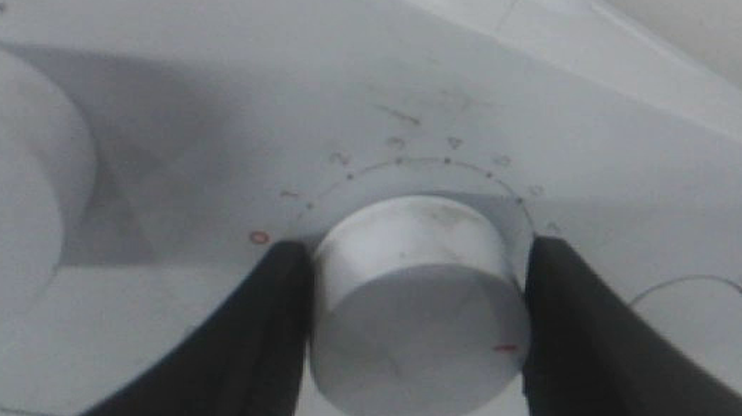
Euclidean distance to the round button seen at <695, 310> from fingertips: 62 millimeters
